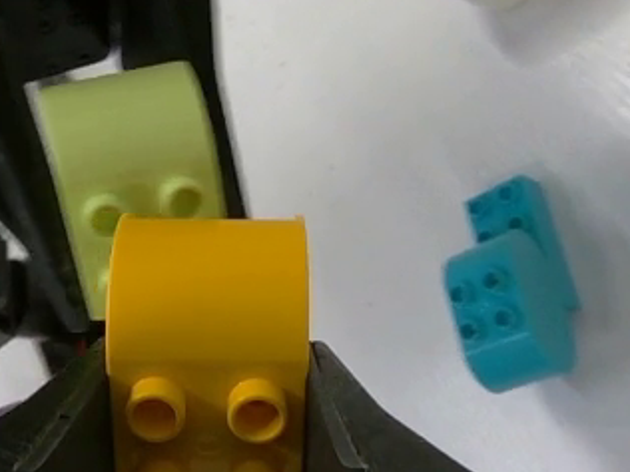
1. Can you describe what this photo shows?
Several toy building blocks with round studs are seen up close over a plain whitish surface. A yellow-orange block is in the foreground among black gripper parts, with a pale green block behind it on the left. Blue blocks lie together on the right.
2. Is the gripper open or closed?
Closed around a block, it appears
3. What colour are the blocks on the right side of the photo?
The blocks on the right are turquoise blue.
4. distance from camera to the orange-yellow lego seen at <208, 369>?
121 mm
